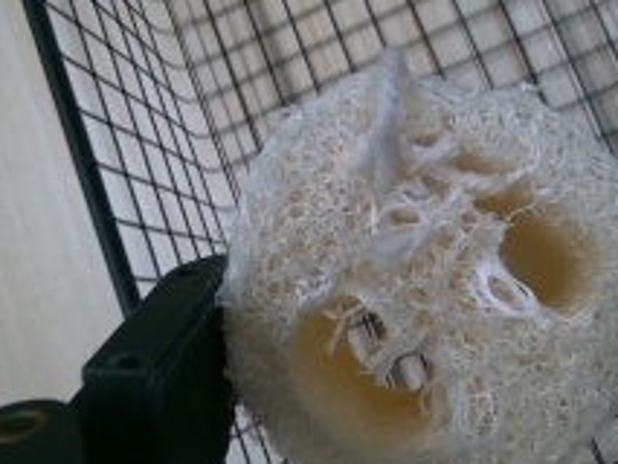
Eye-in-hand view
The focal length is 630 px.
Prompt: The point at (x=433, y=53) and the loofah near (x=439, y=294): which of them is farther from the lens?
Response: The point at (x=433, y=53) is the farther one.

Prompt: How far into the scene is the point at (x=224, y=85), counting from the camera in inches?
Response: I'd estimate 8.6 inches.

Prompt: how far the point at (x=573, y=114) from the point at (x=390, y=300)
(in inches)
Response: About 5.7 inches.

Prompt: Between the point at (x=224, y=85) and the loofah near (x=439, y=294), how far is it in inches?
Response: Close to 6.5 inches.

Prompt: Of the point at (x=190, y=184) and the point at (x=390, y=300), is the latter farther from the camera? (yes/no)
Response: No

Prompt: How do the point at (x=445, y=181) and the point at (x=573, y=114) compare, which is closer to the camera?
Response: The point at (x=445, y=181) is closer.

Prompt: I need the actual distance from the point at (x=190, y=184) to the point at (x=445, y=181), not the on-screen one. (in inches)
Response: Best guess: 6.2 inches.

Prompt: In this picture, how far from the camera is the point at (x=15, y=187) in inches?
Response: Roughly 9.2 inches.

